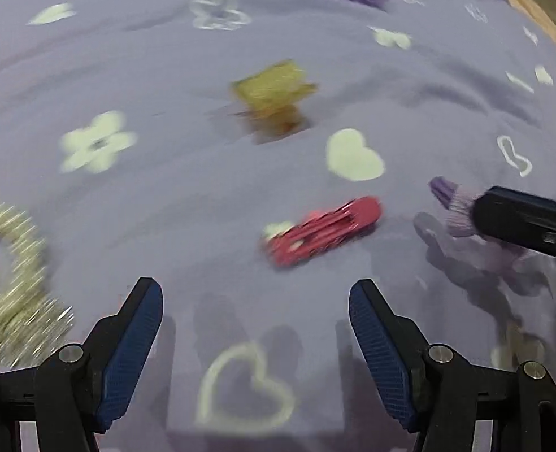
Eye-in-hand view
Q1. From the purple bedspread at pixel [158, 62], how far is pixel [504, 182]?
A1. about 9.8 in

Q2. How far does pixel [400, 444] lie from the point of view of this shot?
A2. about 4.7 in

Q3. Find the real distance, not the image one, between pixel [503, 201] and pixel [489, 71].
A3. about 8.3 in

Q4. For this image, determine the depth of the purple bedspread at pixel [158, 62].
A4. about 7.9 in

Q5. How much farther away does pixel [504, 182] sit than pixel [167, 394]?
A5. about 3.1 in

